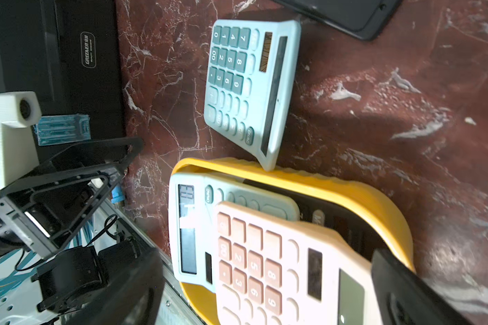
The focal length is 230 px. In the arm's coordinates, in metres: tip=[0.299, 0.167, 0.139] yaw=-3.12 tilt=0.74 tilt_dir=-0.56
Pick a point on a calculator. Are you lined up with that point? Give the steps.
Calculator: at (254, 50)
Spot straight below the gripper: (360, 185)
Gap right in the image ≈ -0.097 m
Gap up in the image ≈ 0.111 m
Image right, in the arm's axes = (cos(yaw), sin(yaw)) = (cos(-3.12), sin(-3.12)) = (-1.000, -0.022)
Image up, in the arm's axes = (-sin(yaw), cos(yaw)) = (0.022, -1.000)
Move = gap right * image right + gap up * image up = -0.097 * (-1.000, -0.022) + 0.111 * (0.022, -1.000) = (0.099, -0.109) m
Target = tip + move = (0.299, 0.167) + (0.099, -0.109) = (0.398, 0.058) m
Distance to move = sqrt(0.099^2 + (-0.109)^2) = 0.147 m
Lined up (within 0.02 m)? 0.147 >= 0.02, so no
